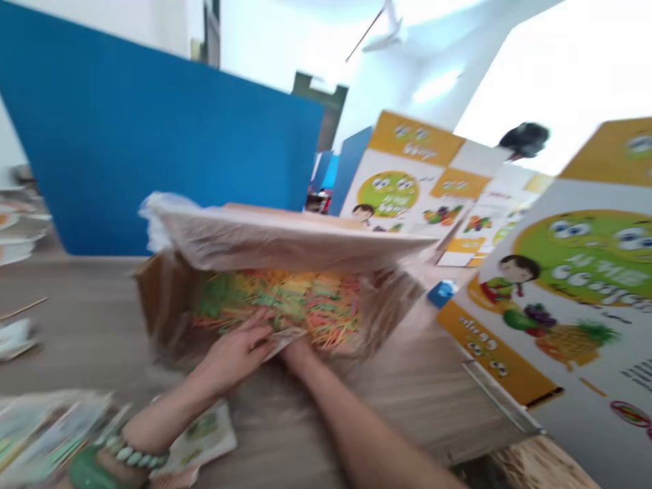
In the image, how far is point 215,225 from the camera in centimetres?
22.8

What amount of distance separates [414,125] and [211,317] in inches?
29.15

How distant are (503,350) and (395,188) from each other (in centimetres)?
57.4

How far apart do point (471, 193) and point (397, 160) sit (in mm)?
329

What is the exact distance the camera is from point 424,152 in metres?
0.575

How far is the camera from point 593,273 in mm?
312

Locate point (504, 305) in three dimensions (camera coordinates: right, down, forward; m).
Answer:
(0.363, 0.166, 0.419)

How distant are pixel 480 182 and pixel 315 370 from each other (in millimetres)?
830

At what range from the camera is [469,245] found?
979 millimetres

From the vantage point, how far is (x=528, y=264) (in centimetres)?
39.2

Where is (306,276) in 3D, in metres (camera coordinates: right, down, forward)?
(-0.049, 0.106, 0.525)

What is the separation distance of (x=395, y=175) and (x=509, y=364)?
0.630 m

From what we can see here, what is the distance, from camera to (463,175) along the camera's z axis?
0.646 meters

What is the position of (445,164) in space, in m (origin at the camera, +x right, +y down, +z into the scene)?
(0.340, -0.303, 0.611)

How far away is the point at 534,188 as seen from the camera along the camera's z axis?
853 millimetres

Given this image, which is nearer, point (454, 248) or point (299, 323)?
point (299, 323)

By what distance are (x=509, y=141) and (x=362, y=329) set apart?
1411mm

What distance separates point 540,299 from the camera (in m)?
0.368

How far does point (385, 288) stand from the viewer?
1.259 ft
